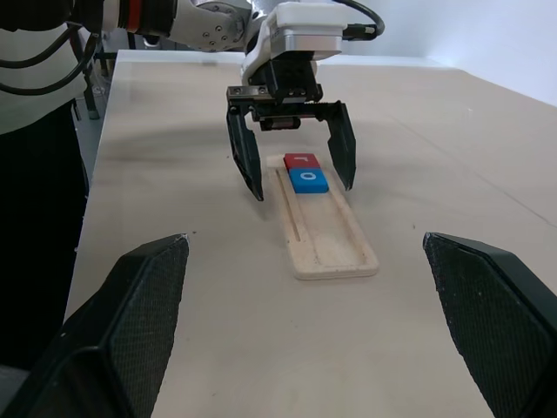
Q: How far away does the long pale wooden tray sit from the point where this was shot? Reply in plain English.
A: It's roughly 24.1 cm from the lens.
Q: If I drew a straight line from the blue block at pixel x=308, y=180 to the long pale wooden tray at pixel x=329, y=247, how long would it be? Reply in plain English.
A: approx 7.9 cm
Q: The blue block less wide than 2 cm?
A: No
